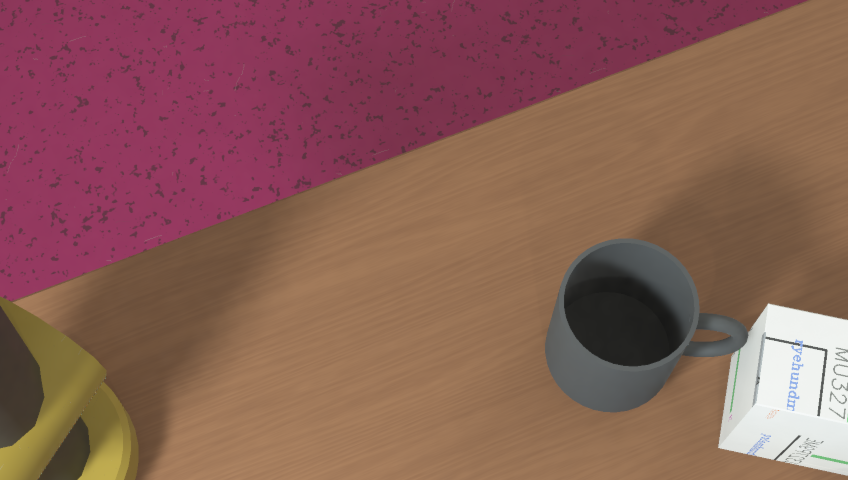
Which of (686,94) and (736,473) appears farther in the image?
(686,94)

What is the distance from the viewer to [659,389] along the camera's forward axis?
36.01 inches

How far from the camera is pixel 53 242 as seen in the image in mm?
1835

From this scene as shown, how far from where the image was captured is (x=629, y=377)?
84.8cm

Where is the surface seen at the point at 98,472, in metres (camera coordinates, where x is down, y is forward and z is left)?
(0.139, 0.868, 0.195)

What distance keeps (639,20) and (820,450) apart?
3.851ft

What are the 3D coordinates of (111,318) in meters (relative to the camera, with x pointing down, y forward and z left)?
(0.051, 0.941, 0.203)

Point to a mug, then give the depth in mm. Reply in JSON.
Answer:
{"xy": [628, 325], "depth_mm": 938}

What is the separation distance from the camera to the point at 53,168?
1.873m

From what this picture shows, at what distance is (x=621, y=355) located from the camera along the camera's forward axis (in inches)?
36.64

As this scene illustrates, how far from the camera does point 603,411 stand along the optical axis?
92.0 cm

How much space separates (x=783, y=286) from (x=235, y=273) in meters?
0.361

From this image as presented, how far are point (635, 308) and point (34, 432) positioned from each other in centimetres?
39.4

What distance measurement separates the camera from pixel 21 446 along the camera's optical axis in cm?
74.8

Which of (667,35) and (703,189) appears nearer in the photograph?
(703,189)

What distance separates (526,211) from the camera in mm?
972

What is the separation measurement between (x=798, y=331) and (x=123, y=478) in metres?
0.408

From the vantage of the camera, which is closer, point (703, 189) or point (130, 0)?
point (703, 189)
